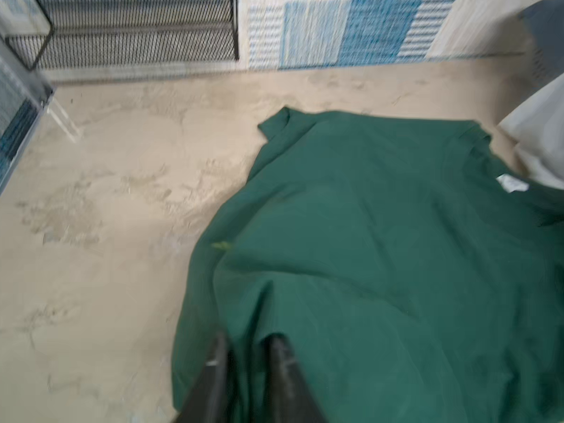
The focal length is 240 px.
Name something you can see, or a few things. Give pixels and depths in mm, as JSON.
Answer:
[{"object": "green t-shirt", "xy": [380, 256], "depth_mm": 290}]

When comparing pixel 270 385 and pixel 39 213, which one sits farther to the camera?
pixel 39 213

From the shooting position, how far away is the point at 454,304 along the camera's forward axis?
0.284 metres

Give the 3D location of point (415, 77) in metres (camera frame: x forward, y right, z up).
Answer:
(0.528, 0.270, 0.261)

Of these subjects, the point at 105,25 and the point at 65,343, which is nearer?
the point at 65,343

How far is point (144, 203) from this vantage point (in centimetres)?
30.6

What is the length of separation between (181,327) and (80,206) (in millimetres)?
218

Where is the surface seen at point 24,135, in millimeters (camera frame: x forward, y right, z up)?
(395, -513, 141)

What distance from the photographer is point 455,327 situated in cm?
27.3

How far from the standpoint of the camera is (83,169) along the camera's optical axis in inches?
12.65

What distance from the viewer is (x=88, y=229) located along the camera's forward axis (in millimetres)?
278

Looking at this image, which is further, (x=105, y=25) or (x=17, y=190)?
(x=105, y=25)

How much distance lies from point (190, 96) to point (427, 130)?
41.8 centimetres

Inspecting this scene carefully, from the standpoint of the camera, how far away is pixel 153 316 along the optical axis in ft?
0.795

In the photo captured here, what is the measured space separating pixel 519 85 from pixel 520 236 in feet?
1.232

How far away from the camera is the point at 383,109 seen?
0.463 metres

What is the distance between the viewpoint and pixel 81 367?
211 mm

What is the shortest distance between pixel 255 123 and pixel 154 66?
0.829 ft
